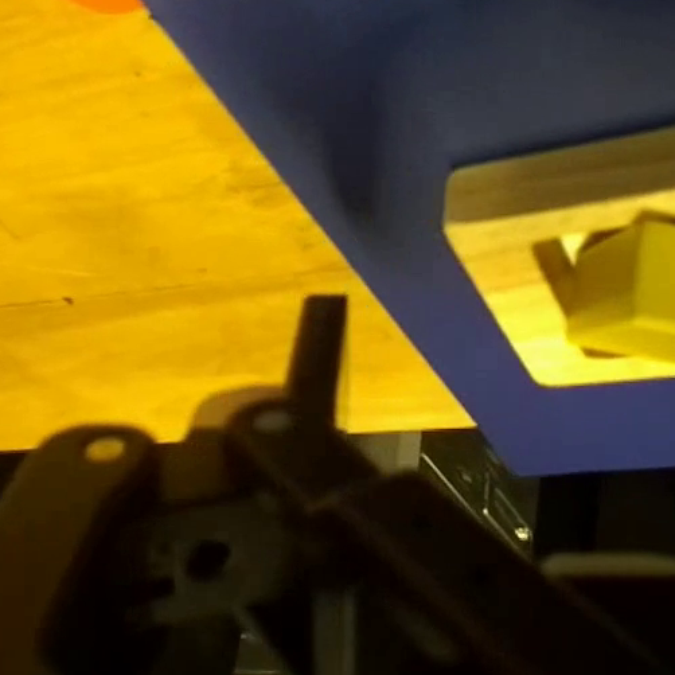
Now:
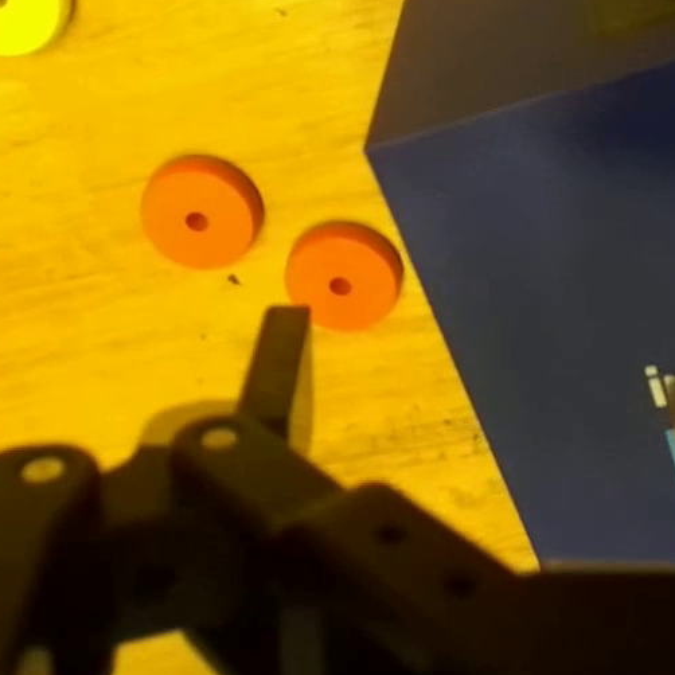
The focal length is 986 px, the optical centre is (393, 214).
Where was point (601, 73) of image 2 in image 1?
out of view
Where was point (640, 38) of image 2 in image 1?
out of view
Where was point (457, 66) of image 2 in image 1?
out of view
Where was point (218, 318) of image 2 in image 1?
[148, 55]
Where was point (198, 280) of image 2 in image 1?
[117, 21]
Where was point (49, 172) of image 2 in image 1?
out of view
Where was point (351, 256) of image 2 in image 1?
out of view
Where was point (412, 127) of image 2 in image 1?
out of view
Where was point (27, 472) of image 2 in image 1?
on the gripper
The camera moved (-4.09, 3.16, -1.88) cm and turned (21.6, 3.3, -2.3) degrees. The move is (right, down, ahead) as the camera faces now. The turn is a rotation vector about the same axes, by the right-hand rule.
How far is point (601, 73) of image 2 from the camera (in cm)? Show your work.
Same point in image 1: out of view, so can't triangulate
Depth ≈ 15.4 cm
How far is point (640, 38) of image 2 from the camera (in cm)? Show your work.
Same point in image 1: out of view, so can't triangulate
Depth ≈ 16.1 cm
